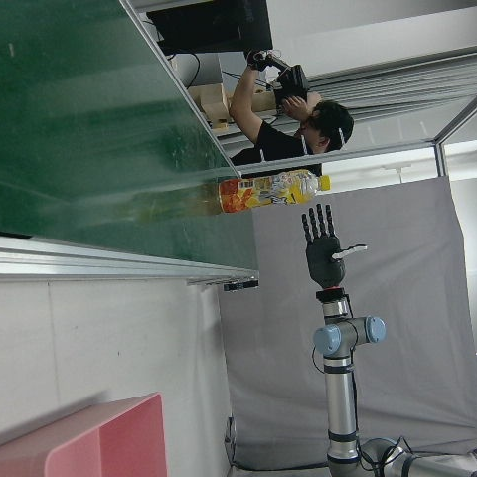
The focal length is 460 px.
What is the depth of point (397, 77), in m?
2.790
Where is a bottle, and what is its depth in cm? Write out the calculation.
Pixel: (296, 186)
Opposite edges: (272, 175), (276, 203)
Size in pixels = √((276 - 272)² + (203 - 175)²) = 28 px
Physical size ≈ 6.1 cm
Depth = focal length · physical size / size in pixels = 460 · 6.1 / 28 = 100.2 cm
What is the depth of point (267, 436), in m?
1.721
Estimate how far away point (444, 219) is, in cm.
171.6
